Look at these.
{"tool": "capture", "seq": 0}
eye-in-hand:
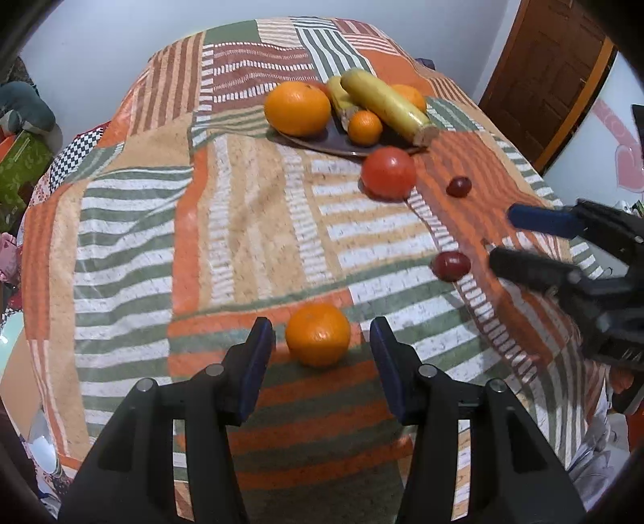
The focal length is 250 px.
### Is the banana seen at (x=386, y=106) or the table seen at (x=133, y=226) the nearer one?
The table

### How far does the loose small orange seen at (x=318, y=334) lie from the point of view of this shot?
11.8 cm

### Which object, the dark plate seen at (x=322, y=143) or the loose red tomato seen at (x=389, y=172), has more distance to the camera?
The dark plate

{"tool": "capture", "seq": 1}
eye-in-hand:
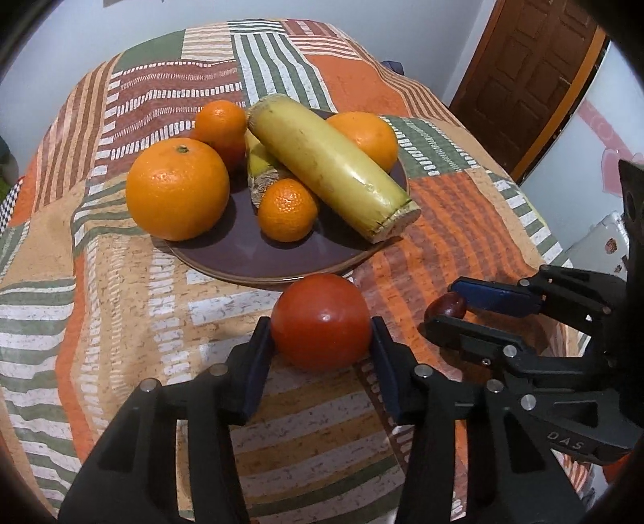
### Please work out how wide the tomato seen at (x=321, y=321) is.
4.3 cm

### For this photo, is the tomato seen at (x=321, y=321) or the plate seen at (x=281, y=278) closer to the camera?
The tomato

